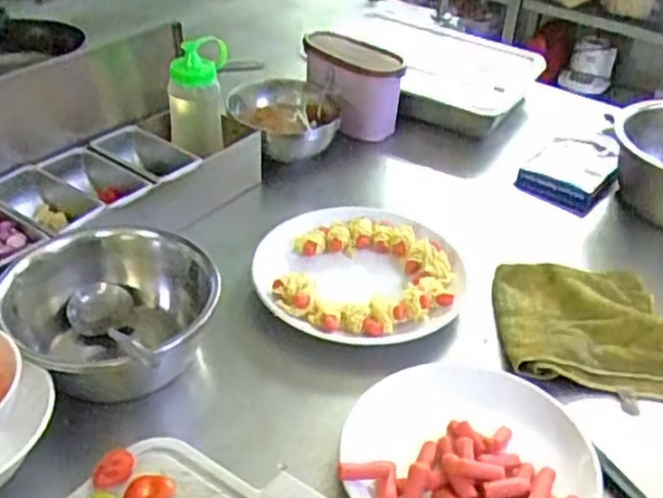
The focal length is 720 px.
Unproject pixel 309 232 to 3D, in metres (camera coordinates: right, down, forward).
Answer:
(-0.028, -0.022, 0.952)

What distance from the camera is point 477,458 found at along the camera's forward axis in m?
0.65

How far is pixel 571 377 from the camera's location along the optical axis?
2.505 ft

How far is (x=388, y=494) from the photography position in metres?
0.62

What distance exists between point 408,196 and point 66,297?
610mm

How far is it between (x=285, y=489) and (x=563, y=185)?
688mm

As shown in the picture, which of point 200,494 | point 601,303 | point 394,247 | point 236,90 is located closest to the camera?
point 200,494

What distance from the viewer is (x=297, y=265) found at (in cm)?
90.3

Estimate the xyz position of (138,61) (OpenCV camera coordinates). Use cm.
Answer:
(-29.8, -29.0, 113.8)

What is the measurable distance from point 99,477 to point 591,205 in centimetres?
79.9

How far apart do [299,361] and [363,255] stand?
205mm

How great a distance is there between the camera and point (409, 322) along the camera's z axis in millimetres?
807

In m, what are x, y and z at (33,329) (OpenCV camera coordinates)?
(-0.304, 0.082, 0.746)

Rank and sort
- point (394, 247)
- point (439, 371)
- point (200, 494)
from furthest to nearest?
1. point (394, 247)
2. point (439, 371)
3. point (200, 494)

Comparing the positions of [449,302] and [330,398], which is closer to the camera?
[330,398]

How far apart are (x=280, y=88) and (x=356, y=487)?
0.76 meters

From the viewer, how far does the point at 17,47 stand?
4.771ft

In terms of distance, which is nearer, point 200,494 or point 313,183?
point 200,494

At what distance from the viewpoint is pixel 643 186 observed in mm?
1040

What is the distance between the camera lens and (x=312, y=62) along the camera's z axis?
1.30m

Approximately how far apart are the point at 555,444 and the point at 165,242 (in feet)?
1.57

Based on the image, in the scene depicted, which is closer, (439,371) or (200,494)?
(200,494)

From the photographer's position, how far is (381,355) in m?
0.79
